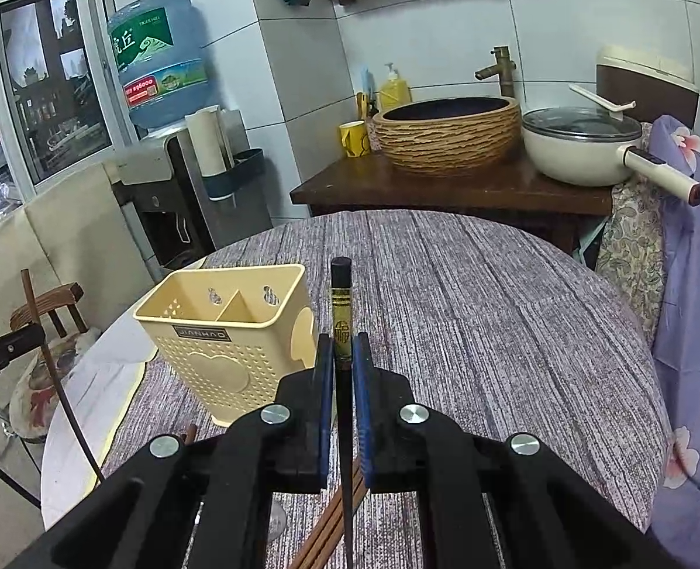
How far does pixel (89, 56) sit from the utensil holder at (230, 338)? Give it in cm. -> ~117.2 cm
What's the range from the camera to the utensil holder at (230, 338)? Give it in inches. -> ~9.5 in
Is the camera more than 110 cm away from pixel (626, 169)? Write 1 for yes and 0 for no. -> 0
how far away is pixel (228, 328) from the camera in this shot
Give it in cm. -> ~23.3 cm
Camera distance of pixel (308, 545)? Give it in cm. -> ~22.5 cm
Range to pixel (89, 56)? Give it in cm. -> ~74.5 cm
